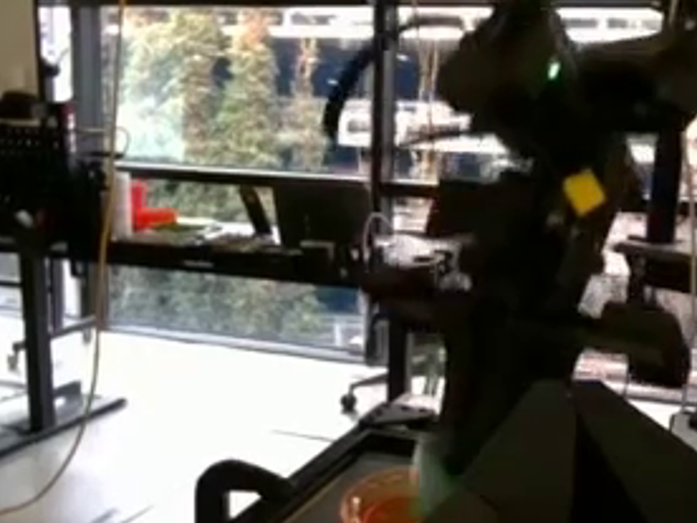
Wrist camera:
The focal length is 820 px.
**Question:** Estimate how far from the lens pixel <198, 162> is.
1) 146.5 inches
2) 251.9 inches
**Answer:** 1)

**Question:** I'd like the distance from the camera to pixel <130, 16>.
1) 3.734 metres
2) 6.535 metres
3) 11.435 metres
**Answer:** 1)

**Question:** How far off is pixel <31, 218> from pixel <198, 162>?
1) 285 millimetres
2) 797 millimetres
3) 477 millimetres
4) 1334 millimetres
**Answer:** 4)

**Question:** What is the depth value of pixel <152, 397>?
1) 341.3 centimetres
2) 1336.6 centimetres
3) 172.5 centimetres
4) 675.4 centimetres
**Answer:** 1)

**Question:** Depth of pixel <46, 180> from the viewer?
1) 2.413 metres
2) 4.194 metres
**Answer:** 1)

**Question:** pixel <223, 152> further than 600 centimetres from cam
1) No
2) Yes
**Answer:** 1)

